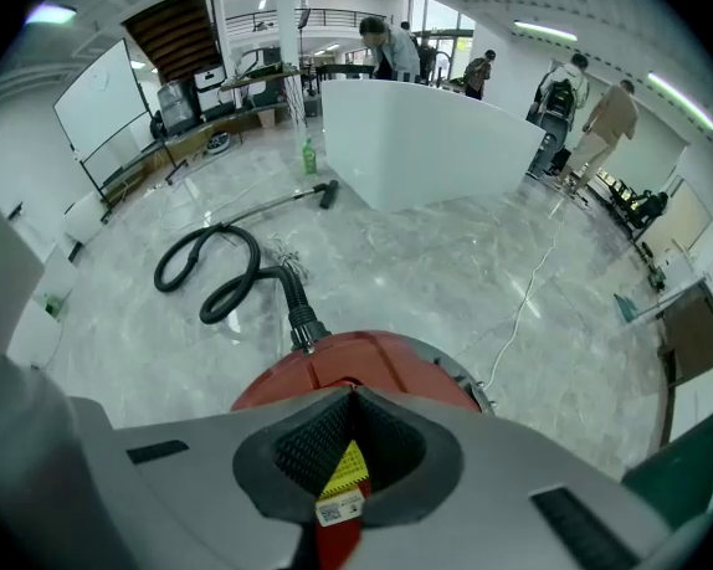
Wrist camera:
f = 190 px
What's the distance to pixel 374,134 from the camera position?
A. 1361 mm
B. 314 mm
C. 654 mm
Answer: C.
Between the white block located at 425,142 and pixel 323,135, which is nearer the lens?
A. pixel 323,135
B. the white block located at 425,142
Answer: B.
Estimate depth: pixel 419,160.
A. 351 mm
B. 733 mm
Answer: B.
